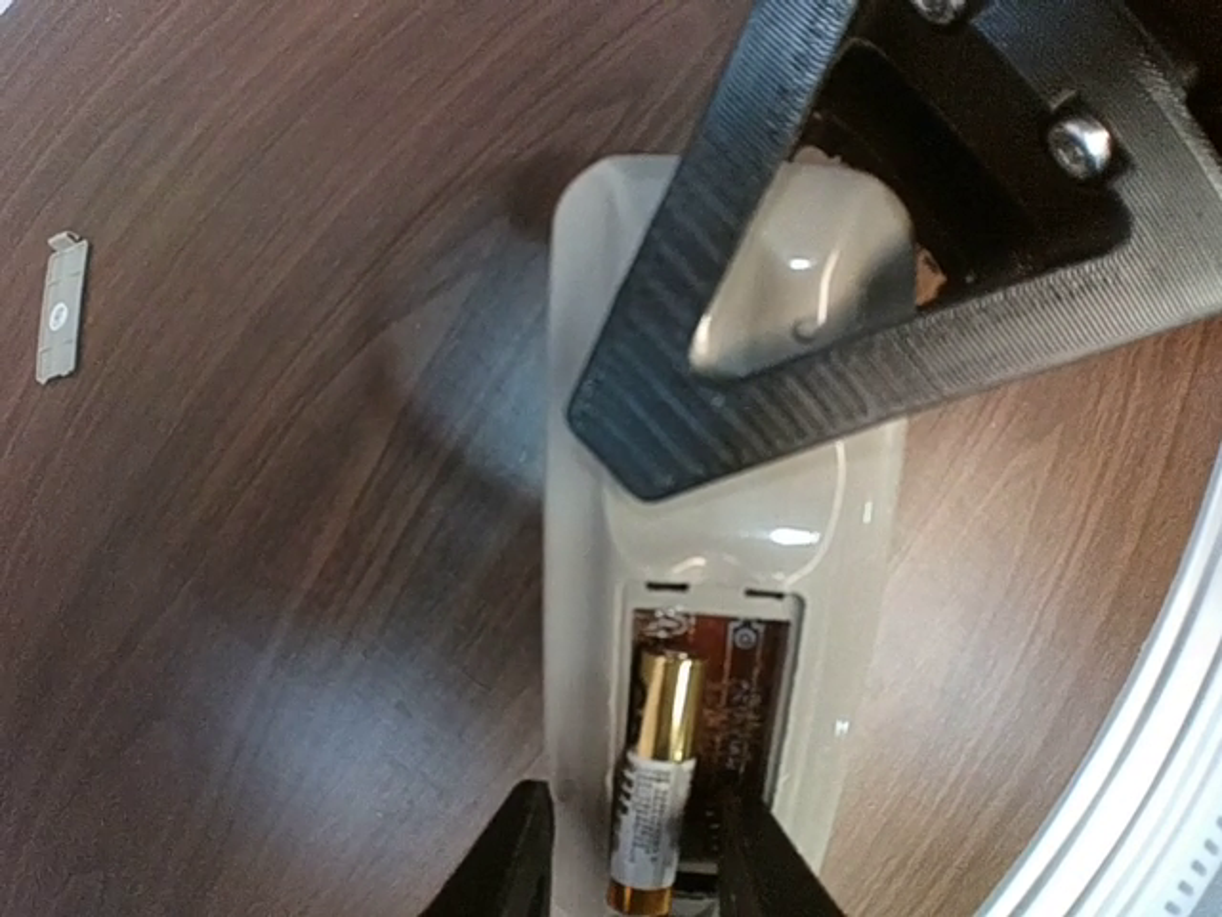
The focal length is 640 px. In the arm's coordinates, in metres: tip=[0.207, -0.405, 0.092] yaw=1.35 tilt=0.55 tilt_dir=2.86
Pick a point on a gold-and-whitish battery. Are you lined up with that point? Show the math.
Gold-and-whitish battery: at (659, 763)
Going straight down, the gripper lands at: (634, 811)
Gap right in the image ≈ 0.002 m
Gap up in the image ≈ 0.012 m
Image right, in the arm's axes = (cos(yaw), sin(yaw)) = (cos(1.35), sin(1.35)) = (0.219, 0.976)
Image up, in the arm's axes = (-sin(yaw), cos(yaw)) = (-0.976, 0.219)
Move = gap right · image right + gap up · image up = 0.002 · (0.219, 0.976) + 0.012 · (-0.976, 0.219) = (-0.011, 0.005) m
New position = tip + move = (0.207, -0.405) + (-0.011, 0.005) = (0.196, -0.400) m
Distance to move = √((-0.011)² + 0.005²) = 0.012 m
Lined up (within 0.02 m)? 0.012 < 0.02, so yes
